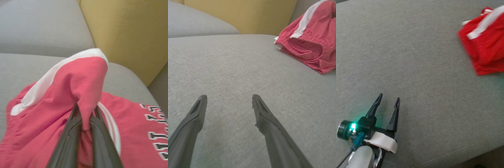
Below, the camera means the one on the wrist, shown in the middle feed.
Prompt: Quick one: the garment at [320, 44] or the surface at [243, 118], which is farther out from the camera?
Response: The garment at [320, 44] sits farther back.

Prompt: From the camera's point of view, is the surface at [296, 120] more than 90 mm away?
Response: yes

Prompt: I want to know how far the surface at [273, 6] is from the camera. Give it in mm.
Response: Depth: 617 mm.

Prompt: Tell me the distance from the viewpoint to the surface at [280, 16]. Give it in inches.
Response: Its depth is about 27.4 in.

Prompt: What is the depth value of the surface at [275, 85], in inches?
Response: Roughly 7.2 in from the viewpoint.

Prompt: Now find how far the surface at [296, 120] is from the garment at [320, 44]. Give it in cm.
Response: The distance is about 19.7 cm.

